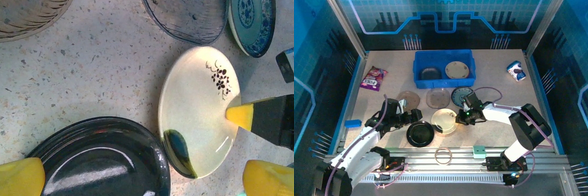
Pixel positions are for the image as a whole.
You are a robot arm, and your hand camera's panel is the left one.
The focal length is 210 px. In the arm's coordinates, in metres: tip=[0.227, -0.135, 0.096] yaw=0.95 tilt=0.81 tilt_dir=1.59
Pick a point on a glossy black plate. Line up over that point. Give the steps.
Glossy black plate: at (102, 174)
Spot straight below the gripper: (76, 139)
Gap right in the image: about 0.026 m
Gap up in the image: about -0.037 m
Image right, in the arm's axes = (cos(yaw), sin(yaw)) = (cos(0.95), sin(0.95)) = (0.582, 0.813)
Image up, in the arm's axes = (-sin(yaw), cos(yaw)) = (-0.813, 0.582)
Move = gap right * image right + gap up * image up = 0.026 * (0.582, 0.813) + (-0.037) * (-0.813, 0.582) = (0.045, 0.000) m
Goal = tip + move = (0.227, -0.135) + (0.045, 0.000) = (0.272, -0.135) m
Length of the move = sqrt(0.045^2 + 0.000^2) = 0.045 m
Lined up to begin with (within 0.02 m)? 0.045 >= 0.02, so no
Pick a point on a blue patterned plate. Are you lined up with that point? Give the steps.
Blue patterned plate: at (249, 6)
Spot straight below the gripper: (76, 139)
Gap right in the image: about 0.280 m
Gap up in the image: about 0.167 m
Image right, in the arm's axes = (cos(yaw), sin(yaw)) = (cos(0.95), sin(0.95)) = (0.582, 0.813)
Image up, in the arm's axes = (-sin(yaw), cos(yaw)) = (-0.813, 0.582)
Move = gap right * image right + gap up * image up = 0.280 * (0.582, 0.813) + 0.167 * (-0.813, 0.582) = (0.027, 0.325) m
Goal = tip + move = (0.227, -0.135) + (0.027, 0.325) = (0.254, 0.190) m
Length of the move = sqrt(0.027^2 + 0.325^2) = 0.326 m
Lined up (within 0.02 m)? 0.326 >= 0.02, so no
